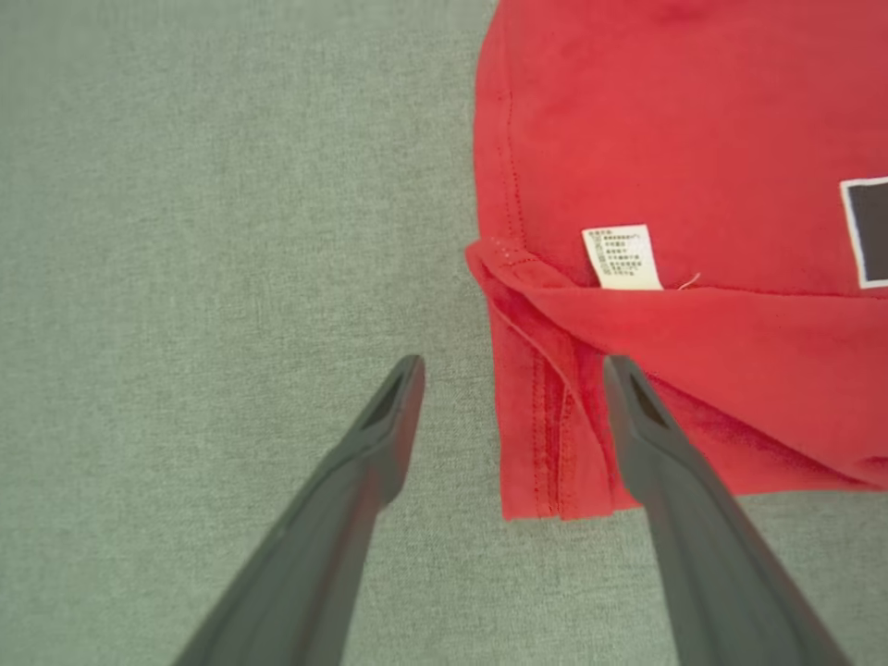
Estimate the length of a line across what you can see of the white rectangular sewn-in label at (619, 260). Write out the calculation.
Actual size ≈ 2.2 cm
Edge pixels: (593, 267), (651, 252)
Apparent size = √((651 - 593)² + (267 - 252)²) = 60 px
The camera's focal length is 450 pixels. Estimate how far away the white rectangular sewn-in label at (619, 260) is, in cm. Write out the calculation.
Distance = focal length × actual size / apparent size = 450 × 2.2 / 60 = 16.5 cm
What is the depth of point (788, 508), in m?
0.158
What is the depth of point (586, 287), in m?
0.162
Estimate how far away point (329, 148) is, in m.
0.180
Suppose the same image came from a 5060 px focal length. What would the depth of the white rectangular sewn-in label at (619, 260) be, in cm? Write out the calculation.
Distance = focal length × actual size / apparent size = 5060 × 2.2 / 60 = 185.5 cm
